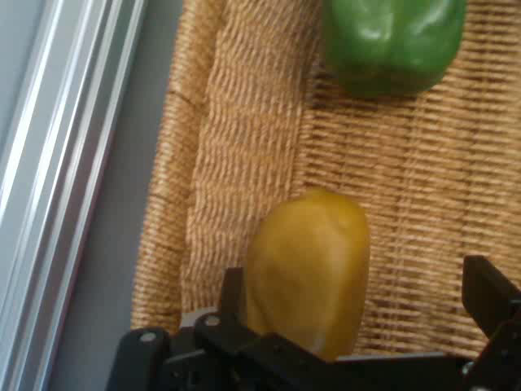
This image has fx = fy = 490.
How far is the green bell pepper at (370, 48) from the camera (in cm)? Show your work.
Actual size ≈ 5.8 cm
Edge pixels: (323, 48), (459, 48)
Size in the image = 459 - 323 = 136 px
Depth = focal length * actual size / size in the image = 490 * 5.8 / 136 = 20.9 cm
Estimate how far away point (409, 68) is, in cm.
21.5
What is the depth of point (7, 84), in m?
0.44
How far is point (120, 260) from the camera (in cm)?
45.9
